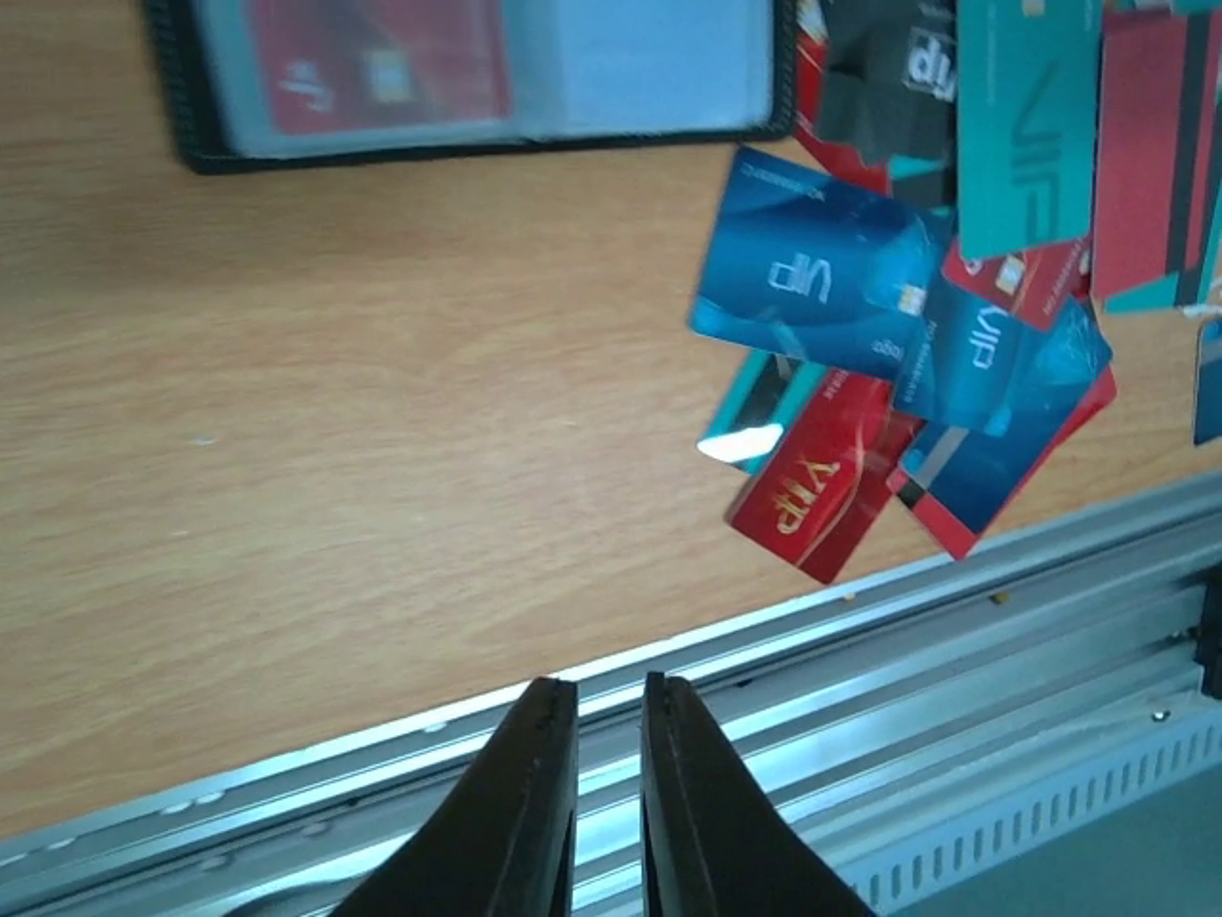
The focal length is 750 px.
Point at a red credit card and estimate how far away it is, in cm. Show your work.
Position in the image: (808, 507)
Edge pixels: (774, 553), (890, 385)
Size in the image = √((890 − 774)² + (553 − 385)²) = 204 px
Real size ≈ 6.8 cm
Depth = focal length × real size ÷ size in the image = 750 × 6.8 ÷ 204 = 25.0 cm
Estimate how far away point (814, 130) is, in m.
0.212
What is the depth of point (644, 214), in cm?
20.4
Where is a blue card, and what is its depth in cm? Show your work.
Position in the image: (821, 266)
Edge pixels: (796, 358), (845, 184)
Size in the image = √((845 − 796)² + (358 − 184)²) = 181 px
Real size ≈ 5.3 cm
Depth = focal length × real size ÷ size in the image = 750 × 5.3 ÷ 181 = 22.0 cm
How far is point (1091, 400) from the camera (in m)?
0.280
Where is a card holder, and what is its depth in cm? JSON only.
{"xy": [277, 85], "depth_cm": 16.1}
